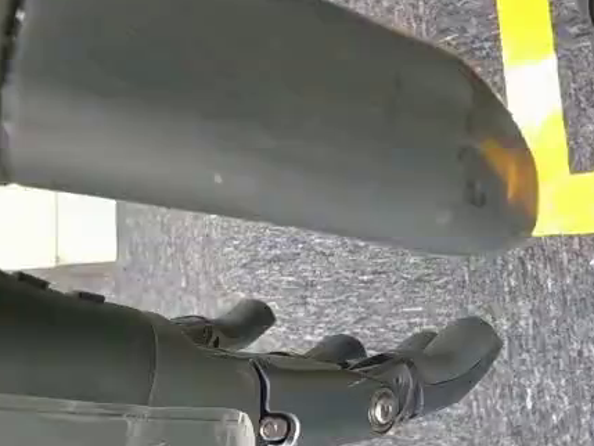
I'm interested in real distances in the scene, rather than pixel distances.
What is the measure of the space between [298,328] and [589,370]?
45.1cm

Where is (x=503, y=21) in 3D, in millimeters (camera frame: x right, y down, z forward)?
(232, -226, 647)

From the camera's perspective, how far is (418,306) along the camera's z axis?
74.9 centimetres

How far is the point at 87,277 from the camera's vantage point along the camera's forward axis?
1.454m

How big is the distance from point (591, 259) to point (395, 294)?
26.5cm

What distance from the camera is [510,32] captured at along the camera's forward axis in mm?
642

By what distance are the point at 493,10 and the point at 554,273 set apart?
0.992 ft

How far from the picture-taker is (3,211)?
1.317 meters

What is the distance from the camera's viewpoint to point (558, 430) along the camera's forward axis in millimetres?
608

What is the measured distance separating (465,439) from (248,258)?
0.474m

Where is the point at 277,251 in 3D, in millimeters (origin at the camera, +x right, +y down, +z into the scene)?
(-29, 45, 970)

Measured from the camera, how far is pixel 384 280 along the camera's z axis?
792 mm

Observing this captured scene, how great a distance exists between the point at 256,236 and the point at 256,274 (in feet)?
0.212

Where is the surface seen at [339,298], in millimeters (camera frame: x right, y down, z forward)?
(63, 107, 858)

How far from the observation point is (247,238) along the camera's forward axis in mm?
1034

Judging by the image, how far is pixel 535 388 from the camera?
2.064 feet

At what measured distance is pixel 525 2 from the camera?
2.052 ft
